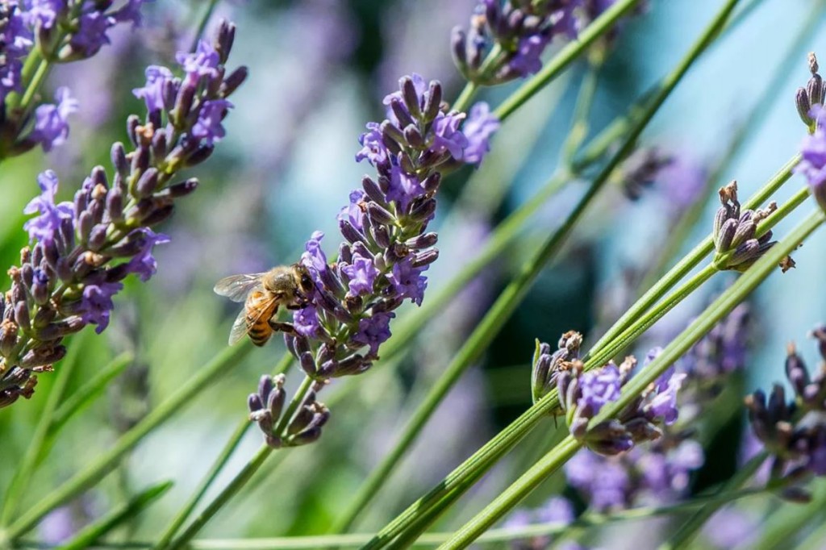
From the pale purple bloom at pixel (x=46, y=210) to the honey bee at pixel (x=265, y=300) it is 0.052 m.
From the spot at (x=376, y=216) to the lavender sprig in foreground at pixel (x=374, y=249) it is 0.005 m.
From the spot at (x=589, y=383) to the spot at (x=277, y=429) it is 0.044 m.
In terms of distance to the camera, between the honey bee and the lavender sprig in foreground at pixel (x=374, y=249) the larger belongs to the honey bee.
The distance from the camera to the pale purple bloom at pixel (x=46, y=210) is 0.203 m.
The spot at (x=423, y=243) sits 0.199 m from the camera.
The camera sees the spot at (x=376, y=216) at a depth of 0.197 m.
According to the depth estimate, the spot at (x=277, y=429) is 0.207 m from the camera.
